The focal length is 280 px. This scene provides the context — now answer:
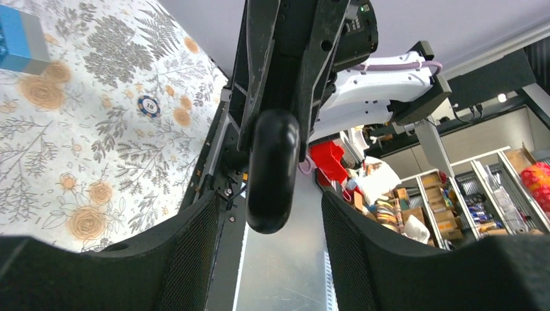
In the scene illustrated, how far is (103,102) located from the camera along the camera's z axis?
1.333 feet

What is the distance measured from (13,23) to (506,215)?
4.359 m

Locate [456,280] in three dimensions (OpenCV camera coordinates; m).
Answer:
(0.030, 0.020, 0.045)

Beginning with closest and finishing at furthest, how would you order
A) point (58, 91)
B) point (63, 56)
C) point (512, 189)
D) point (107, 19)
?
point (58, 91) < point (63, 56) < point (107, 19) < point (512, 189)

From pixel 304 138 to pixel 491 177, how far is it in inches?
175.53

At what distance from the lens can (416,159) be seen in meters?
4.160

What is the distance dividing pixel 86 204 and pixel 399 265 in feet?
1.254

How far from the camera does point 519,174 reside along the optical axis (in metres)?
3.408

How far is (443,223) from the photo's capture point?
142.97 inches

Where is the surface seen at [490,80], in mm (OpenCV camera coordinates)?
(647, -235, 832)

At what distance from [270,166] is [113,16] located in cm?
51.7

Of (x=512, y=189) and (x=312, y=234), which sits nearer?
(x=312, y=234)

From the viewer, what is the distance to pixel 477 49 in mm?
728

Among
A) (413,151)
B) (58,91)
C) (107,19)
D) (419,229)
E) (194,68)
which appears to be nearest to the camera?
(58,91)

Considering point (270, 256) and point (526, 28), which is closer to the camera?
point (270, 256)

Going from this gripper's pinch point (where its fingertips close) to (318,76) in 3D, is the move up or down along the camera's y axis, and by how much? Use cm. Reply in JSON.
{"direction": "up", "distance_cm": 6.8}

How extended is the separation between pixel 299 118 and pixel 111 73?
410 millimetres

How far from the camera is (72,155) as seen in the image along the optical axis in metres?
0.345

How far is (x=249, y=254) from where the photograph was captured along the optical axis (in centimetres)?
54.4

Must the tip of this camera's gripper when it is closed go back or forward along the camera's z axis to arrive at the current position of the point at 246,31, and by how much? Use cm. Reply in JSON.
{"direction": "forward", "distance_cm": 4.5}

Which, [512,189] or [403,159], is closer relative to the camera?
[512,189]

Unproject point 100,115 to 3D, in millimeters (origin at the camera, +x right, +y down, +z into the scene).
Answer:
(-252, -61, 395)

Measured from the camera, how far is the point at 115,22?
481 mm

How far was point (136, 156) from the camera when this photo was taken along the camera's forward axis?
1.377 feet

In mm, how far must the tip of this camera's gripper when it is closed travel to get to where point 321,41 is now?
101

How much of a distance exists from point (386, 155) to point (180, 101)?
4.288 meters

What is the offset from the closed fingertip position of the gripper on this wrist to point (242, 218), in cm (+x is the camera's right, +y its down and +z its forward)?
(-6.6, 10.2, 41.6)
